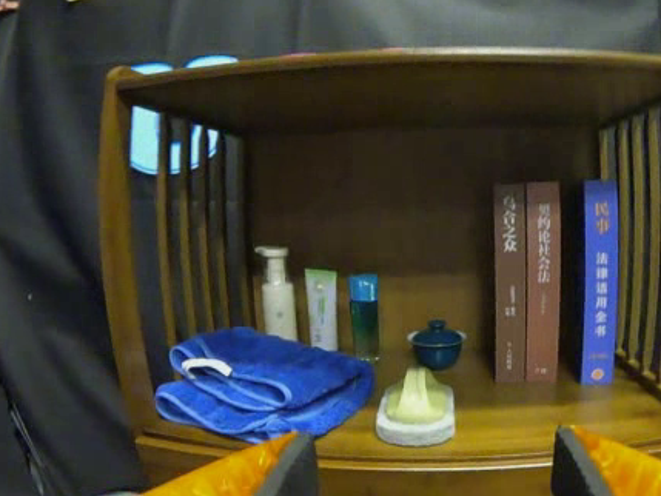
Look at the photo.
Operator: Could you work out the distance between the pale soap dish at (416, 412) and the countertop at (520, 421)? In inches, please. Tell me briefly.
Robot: I get 4.4 inches.
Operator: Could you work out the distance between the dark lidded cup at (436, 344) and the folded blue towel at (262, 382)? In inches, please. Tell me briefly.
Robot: I get 9.4 inches.
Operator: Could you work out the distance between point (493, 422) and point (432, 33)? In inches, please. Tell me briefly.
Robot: I get 35.4 inches.
